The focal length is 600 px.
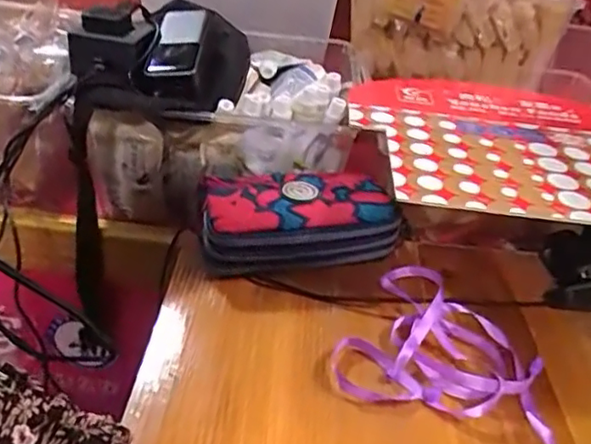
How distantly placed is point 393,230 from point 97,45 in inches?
13.47

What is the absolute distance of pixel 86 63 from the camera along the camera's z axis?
0.591 meters

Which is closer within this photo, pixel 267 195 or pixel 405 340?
pixel 405 340

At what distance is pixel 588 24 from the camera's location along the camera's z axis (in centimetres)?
111.0

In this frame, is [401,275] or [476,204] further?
[401,275]

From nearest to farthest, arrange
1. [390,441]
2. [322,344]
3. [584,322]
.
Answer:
[390,441]
[322,344]
[584,322]

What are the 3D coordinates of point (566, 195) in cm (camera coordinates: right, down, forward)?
(22.4, -2.2, 49.8)

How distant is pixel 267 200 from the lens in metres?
0.540

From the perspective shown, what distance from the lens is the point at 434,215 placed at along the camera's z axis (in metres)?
0.592

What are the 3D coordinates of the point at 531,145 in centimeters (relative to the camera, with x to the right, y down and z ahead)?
(22.6, -7.4, 57.6)

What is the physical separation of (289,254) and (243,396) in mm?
141

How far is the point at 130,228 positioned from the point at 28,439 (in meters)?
0.361

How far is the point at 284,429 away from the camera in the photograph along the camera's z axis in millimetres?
397

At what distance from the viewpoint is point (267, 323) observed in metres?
0.482

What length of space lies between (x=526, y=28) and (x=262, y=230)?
55.4 cm

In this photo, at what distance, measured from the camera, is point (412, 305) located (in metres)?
0.495

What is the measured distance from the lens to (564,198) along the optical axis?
49.4cm

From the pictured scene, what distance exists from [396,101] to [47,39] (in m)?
0.457

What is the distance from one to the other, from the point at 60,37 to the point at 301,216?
0.451 metres

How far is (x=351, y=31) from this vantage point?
0.842 m

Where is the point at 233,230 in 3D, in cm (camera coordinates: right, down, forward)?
(-5.2, 0.7, 51.3)

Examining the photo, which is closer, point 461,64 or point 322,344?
point 322,344

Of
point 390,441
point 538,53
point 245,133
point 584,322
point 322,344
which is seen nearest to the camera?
point 390,441
